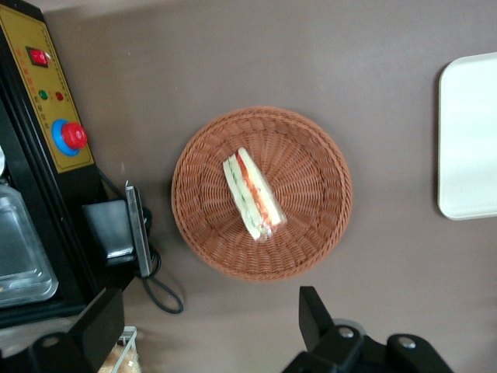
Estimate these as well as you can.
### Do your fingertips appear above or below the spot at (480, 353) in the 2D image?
In the 2D image, the fingertips are above the spot at (480, 353).

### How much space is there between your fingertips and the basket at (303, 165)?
I estimate 379 mm.

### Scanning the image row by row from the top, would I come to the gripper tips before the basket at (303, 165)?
No.

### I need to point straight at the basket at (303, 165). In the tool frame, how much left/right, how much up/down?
It's 104 mm to the right and 37 mm up in the gripper's frame.

